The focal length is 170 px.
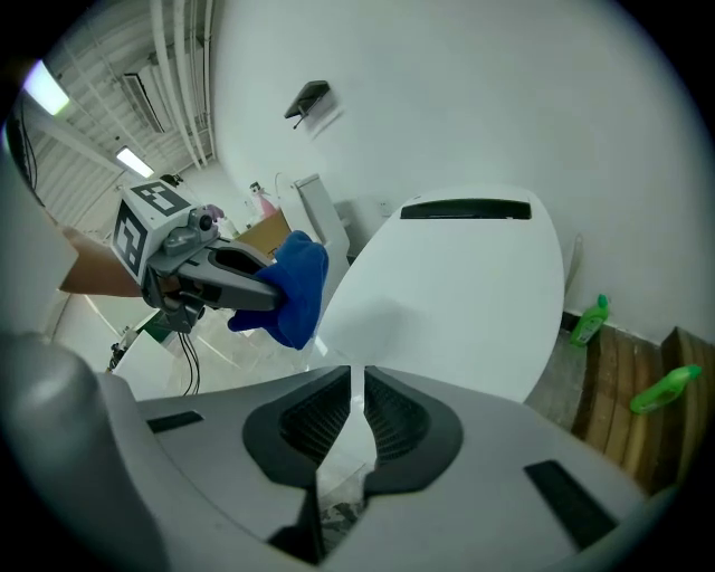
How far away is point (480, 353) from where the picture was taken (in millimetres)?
162

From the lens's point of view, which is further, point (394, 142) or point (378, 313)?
point (394, 142)

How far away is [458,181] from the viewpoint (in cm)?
45.7

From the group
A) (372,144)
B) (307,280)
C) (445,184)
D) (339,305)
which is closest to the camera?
(307,280)

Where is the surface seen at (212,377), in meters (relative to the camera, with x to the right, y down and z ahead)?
(-1.148, 0.755, 1.018)

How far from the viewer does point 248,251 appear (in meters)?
0.178

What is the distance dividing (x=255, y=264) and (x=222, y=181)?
494.3 cm

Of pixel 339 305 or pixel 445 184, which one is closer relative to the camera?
pixel 339 305

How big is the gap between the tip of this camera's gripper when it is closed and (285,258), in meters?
0.096

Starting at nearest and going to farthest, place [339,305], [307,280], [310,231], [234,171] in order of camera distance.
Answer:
[307,280] → [339,305] → [310,231] → [234,171]

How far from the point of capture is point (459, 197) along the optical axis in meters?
0.327

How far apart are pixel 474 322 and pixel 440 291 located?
0.228 ft

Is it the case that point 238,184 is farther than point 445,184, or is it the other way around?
point 238,184

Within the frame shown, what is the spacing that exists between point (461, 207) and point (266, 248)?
1087 millimetres

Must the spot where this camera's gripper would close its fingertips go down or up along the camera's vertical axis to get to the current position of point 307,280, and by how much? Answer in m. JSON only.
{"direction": "up", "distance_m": 0.055}

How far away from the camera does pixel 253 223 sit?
1.150 metres

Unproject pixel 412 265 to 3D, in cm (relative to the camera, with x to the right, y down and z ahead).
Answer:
(10.5, -3.3, 30.4)

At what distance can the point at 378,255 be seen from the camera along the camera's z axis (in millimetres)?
375

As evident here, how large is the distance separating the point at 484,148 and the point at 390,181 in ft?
1.277

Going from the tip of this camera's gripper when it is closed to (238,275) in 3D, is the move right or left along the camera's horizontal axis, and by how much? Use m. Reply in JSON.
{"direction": "left", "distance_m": 0.101}

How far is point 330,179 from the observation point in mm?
910

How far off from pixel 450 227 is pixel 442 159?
0.329m

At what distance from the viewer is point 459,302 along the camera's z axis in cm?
21.6

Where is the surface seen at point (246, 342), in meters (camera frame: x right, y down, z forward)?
(-0.879, 0.477, 1.187)

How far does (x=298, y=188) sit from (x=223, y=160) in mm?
3767

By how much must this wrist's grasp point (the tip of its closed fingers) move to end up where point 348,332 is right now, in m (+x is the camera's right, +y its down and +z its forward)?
(-0.006, 0.030, 0.174)

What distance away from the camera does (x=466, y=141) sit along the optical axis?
35.4 cm
